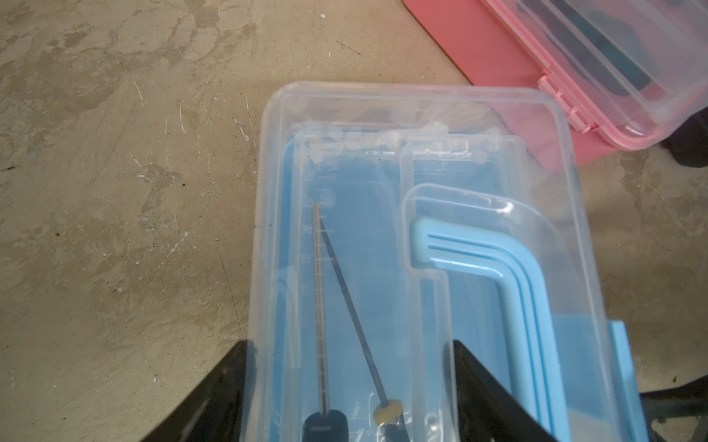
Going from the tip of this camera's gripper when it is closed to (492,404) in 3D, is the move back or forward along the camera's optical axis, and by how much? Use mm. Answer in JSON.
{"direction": "back", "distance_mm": 29}

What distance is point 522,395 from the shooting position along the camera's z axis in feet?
0.311

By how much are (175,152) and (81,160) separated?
82 millimetres

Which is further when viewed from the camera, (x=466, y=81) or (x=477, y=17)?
(x=466, y=81)

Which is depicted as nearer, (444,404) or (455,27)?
(444,404)

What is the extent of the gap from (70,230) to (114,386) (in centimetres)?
12.8

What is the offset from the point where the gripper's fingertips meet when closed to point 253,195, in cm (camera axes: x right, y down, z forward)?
(-9.0, -6.9, 13.2)

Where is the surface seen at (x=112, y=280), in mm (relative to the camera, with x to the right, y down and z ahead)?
(-198, 49, 205)

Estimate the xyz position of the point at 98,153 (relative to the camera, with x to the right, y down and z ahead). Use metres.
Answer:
(-0.232, -0.055, 0.226)

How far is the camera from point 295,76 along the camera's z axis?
256 millimetres

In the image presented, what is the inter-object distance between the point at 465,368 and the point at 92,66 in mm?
383

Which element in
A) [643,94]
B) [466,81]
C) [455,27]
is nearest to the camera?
[643,94]

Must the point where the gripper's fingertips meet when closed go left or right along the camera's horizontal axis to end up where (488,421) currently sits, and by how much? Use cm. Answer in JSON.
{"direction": "right", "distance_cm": 3.7}

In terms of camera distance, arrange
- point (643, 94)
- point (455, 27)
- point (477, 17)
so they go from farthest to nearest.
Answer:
point (455, 27)
point (477, 17)
point (643, 94)

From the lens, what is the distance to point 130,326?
0.654 ft

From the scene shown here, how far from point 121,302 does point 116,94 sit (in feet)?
0.607

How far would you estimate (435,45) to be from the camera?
0.274m

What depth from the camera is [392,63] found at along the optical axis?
10.46 inches

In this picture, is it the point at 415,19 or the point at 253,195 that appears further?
the point at 415,19

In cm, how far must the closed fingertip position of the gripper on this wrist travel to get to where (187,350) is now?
17.4

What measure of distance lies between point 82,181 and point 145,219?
6.8 cm

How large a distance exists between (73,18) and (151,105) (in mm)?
130

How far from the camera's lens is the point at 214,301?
0.679 ft

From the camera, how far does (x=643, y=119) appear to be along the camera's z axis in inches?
6.83

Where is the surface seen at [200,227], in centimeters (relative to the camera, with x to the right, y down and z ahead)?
(-13.3, 0.8, 21.8)

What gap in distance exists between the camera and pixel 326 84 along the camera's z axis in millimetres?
254

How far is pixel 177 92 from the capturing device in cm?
24.3
